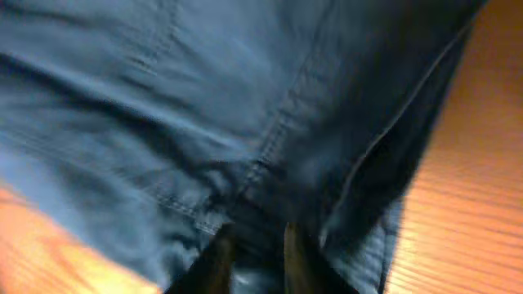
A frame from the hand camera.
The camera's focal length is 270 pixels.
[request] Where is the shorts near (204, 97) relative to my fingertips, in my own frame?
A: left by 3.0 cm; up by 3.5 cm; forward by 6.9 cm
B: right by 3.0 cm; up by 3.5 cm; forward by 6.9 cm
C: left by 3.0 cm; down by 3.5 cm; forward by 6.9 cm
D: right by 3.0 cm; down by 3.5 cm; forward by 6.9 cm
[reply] A
